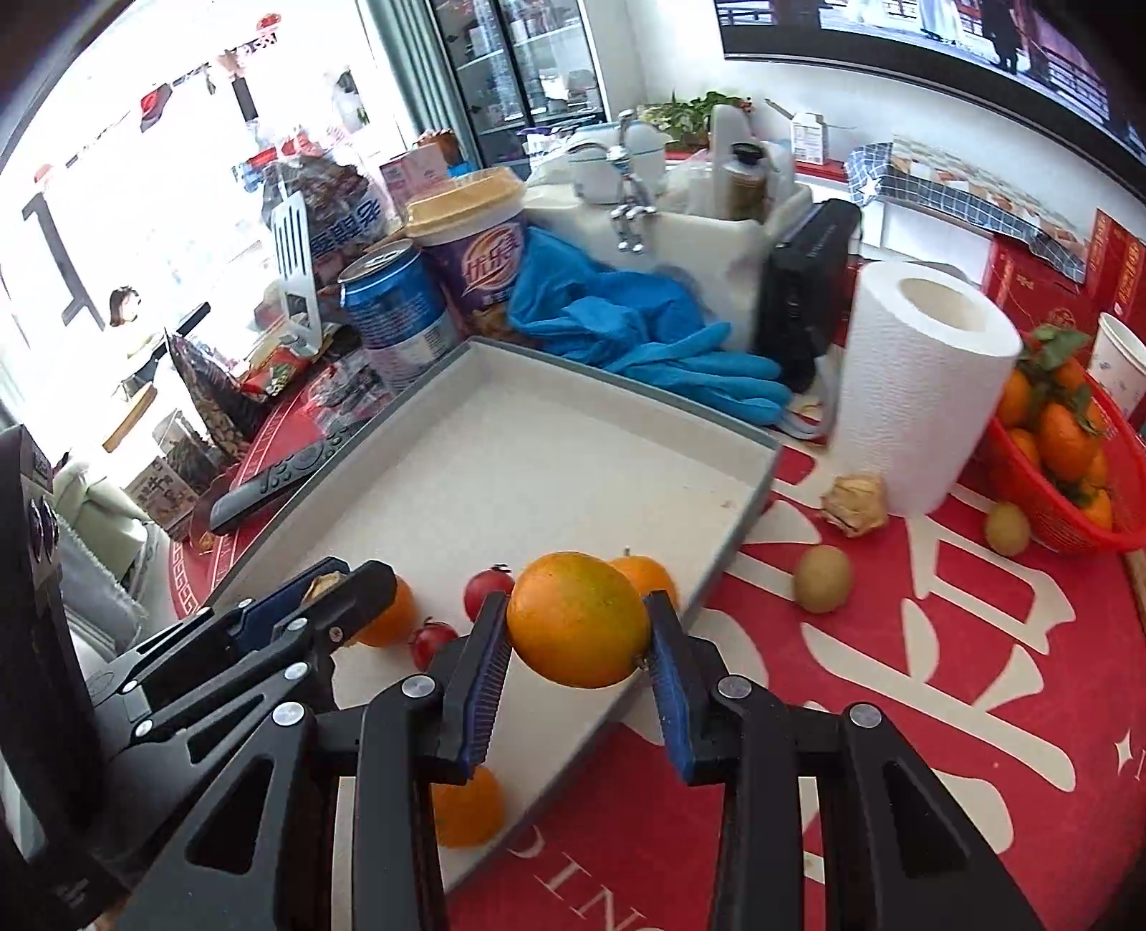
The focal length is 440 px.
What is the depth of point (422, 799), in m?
0.053
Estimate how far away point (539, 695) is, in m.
0.160
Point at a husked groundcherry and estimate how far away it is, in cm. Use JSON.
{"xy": [856, 505], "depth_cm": 16.1}
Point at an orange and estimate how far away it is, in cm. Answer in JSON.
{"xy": [577, 620], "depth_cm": 9.7}
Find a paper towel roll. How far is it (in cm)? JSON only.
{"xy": [921, 387], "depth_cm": 12.5}
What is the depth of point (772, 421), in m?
0.215
